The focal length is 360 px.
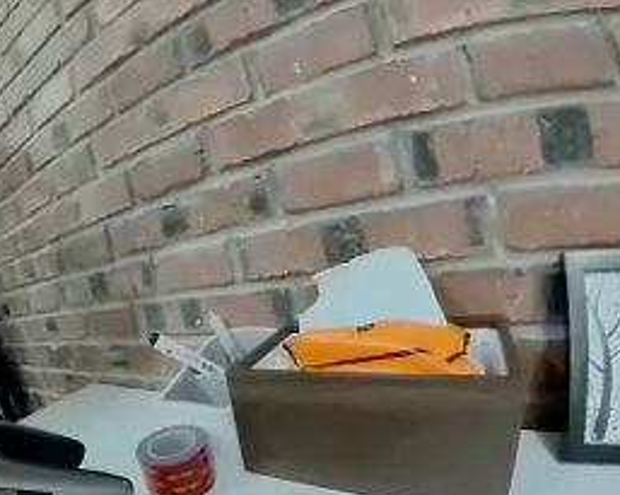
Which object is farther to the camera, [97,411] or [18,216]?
[18,216]

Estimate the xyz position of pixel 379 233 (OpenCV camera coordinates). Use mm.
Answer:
(62, -13, 344)

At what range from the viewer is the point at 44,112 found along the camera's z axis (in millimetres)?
464

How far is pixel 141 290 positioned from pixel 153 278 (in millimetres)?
32

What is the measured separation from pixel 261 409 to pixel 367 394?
83 millimetres

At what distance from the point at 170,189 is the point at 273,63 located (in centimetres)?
17.7

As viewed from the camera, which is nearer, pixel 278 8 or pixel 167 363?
pixel 278 8

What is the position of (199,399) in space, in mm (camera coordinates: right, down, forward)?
(-108, 155, 341)

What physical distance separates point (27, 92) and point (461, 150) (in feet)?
1.969

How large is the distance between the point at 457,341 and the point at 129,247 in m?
0.391

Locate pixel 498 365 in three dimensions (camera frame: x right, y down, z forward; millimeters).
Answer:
(130, 72, 243)

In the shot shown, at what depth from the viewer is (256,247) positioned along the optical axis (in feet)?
1.264

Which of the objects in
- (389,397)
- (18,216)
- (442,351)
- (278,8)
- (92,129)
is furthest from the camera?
(18,216)

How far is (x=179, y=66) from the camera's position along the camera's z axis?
38.3cm

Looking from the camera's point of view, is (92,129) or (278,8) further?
(92,129)

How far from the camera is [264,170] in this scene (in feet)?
1.217

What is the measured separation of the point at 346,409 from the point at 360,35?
0.301 m

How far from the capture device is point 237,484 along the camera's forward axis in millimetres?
257

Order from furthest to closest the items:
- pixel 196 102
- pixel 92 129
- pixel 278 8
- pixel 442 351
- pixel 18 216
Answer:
pixel 18 216
pixel 92 129
pixel 196 102
pixel 278 8
pixel 442 351

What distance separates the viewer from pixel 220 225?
39.6 cm

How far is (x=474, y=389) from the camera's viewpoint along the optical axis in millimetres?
207

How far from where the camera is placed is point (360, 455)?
0.234 metres

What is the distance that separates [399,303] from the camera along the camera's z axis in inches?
12.01
